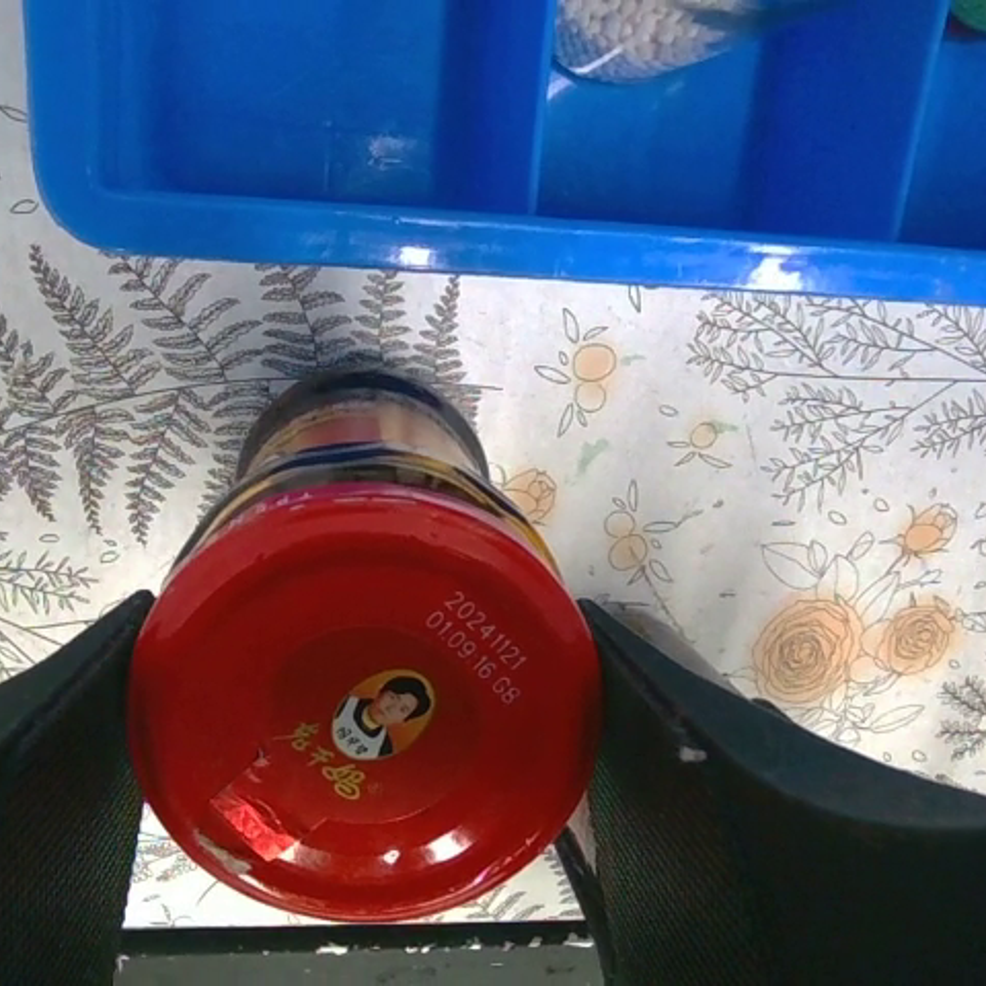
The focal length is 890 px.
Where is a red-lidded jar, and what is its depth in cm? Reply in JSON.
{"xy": [364, 697], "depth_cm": 11.5}
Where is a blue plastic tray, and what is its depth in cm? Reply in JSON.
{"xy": [878, 159], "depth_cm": 19.3}
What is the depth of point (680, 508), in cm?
27.3
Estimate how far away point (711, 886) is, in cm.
8.2
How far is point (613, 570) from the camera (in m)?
0.28
